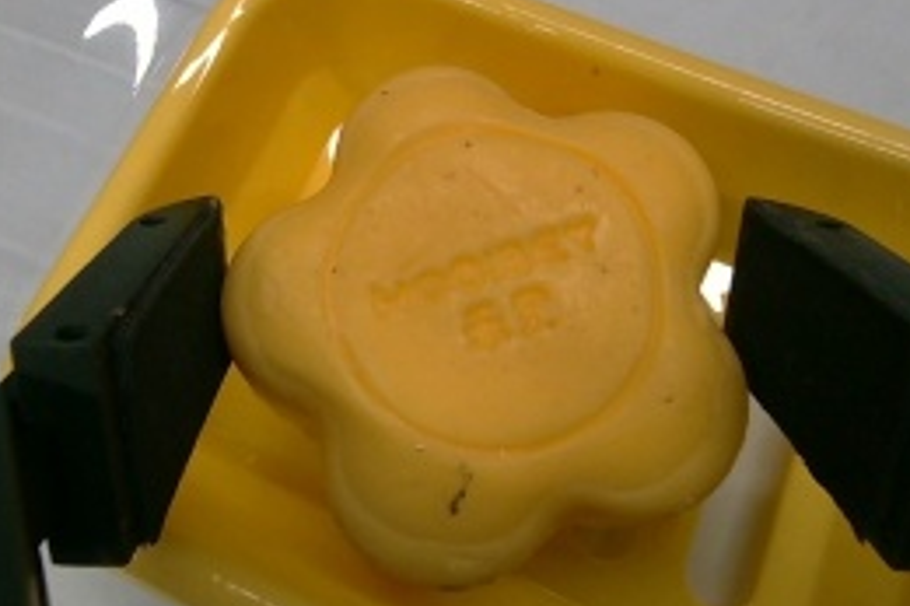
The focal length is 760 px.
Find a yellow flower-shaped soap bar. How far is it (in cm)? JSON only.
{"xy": [467, 313], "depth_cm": 7.5}
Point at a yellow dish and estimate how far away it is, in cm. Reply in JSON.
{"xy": [348, 12], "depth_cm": 11.8}
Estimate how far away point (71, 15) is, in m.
0.156
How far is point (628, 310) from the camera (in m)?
0.084
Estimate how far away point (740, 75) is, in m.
0.105
